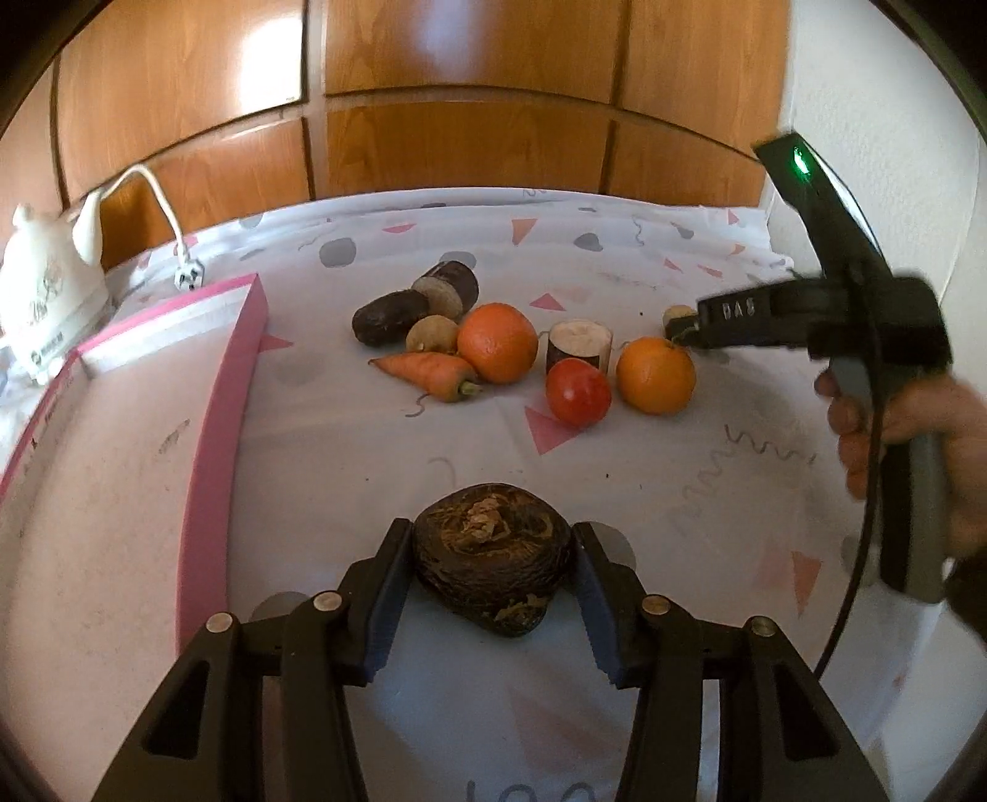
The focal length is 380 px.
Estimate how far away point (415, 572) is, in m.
0.11
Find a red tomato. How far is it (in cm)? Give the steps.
Pixel: (577, 391)
Endpoints: (547, 376), (607, 410)
Span in the image = √((607 - 547)² + (410 - 376)²) = 69 px
Physical span ≈ 2.9 cm
Distance from the camera = focal length × physical span / span in the image = 380 × 2.9 / 69 = 16.0 cm
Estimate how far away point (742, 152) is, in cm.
41.5
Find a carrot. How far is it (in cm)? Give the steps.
Pixel: (447, 377)
Endpoints: (419, 386), (436, 352)
Span in the image = √((436 - 419)² + (386 - 352)²) = 38 px
Physical span ≈ 1.7 cm
Distance from the camera = focal length × physical span / span in the image = 380 × 1.7 / 38 = 17.0 cm
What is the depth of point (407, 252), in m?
0.28
